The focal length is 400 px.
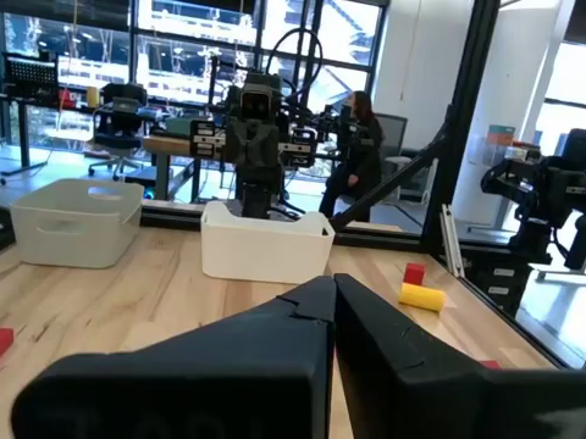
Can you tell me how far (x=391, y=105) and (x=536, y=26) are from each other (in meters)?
1.523

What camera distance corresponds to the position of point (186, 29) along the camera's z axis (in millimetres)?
4123

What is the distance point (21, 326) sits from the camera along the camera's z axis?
41.1cm

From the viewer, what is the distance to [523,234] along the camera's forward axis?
2.847 feet

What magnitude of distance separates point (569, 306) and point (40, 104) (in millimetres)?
4876

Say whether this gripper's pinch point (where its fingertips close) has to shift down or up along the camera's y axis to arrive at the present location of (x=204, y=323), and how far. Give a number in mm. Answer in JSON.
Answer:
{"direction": "down", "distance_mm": 103}

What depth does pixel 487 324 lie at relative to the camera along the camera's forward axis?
0.555 metres

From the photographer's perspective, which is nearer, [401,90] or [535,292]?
[535,292]

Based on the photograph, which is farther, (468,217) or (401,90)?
(401,90)

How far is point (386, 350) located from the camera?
0.210ft

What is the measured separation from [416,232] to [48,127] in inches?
174.20

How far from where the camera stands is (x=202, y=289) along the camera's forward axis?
54.5cm

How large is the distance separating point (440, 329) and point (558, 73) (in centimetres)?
456.0

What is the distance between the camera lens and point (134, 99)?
3667 mm

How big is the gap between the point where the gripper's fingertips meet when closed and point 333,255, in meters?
0.641

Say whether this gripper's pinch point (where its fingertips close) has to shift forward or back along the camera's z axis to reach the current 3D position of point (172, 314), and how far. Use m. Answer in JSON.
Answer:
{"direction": "forward", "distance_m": 0.364}

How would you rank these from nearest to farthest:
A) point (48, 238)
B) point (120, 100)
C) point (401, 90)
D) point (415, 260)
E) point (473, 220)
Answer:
point (48, 238) → point (415, 260) → point (120, 100) → point (473, 220) → point (401, 90)

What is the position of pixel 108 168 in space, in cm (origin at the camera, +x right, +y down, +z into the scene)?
(-186.9, -51.1, 399.3)

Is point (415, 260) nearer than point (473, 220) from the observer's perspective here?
Yes

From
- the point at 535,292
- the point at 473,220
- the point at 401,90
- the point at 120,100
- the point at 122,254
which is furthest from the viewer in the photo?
the point at 401,90

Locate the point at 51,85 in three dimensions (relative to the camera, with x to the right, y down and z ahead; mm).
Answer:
(-2300, -1275, 3760)

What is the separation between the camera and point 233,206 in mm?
766

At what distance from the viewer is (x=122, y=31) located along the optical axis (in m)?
4.075

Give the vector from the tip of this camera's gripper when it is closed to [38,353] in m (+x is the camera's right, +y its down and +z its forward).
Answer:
(-0.255, 0.108, 0.266)

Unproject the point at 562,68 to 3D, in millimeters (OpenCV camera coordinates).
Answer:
(2726, -1525, 3961)

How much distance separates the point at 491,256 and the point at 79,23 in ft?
15.148

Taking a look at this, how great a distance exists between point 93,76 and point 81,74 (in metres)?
0.128
